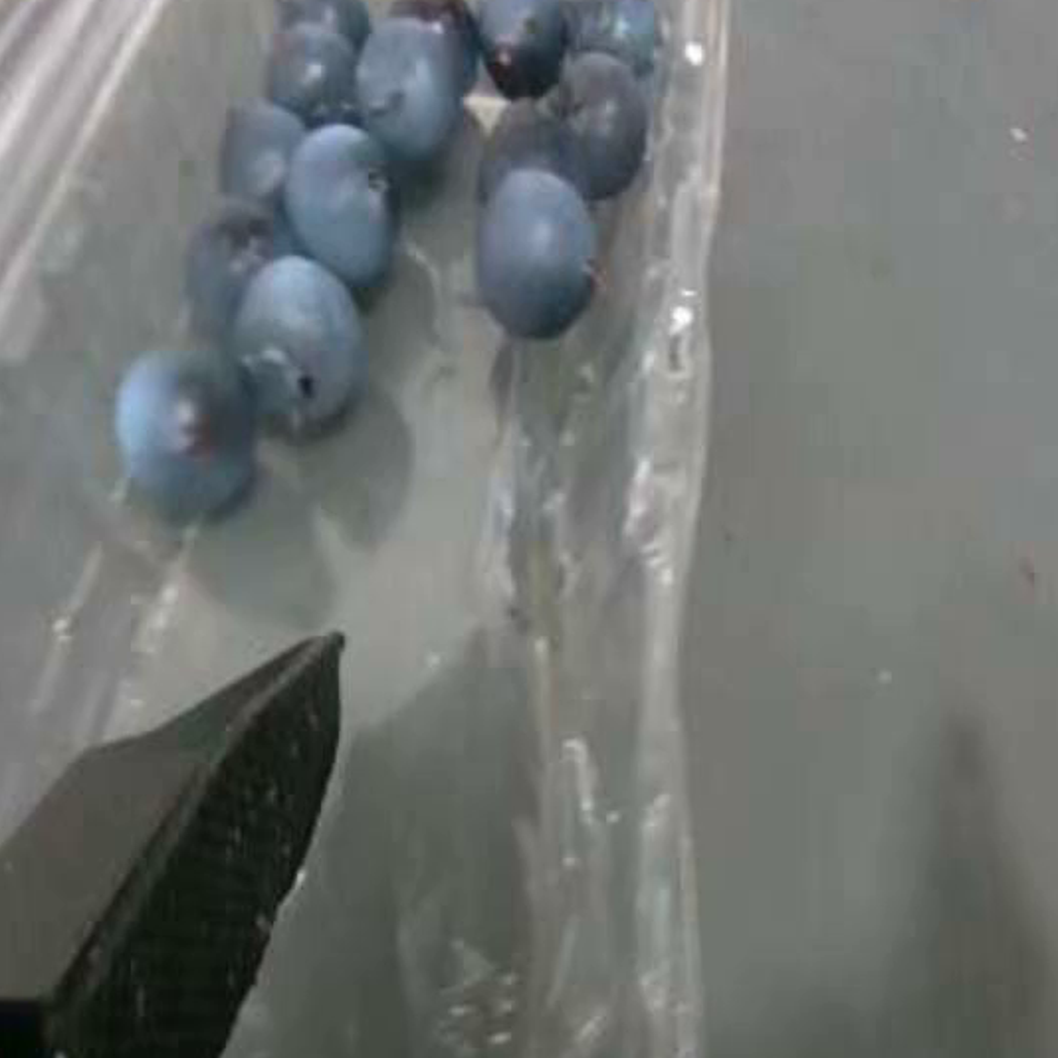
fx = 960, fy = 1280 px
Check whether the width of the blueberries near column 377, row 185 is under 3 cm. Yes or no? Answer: yes
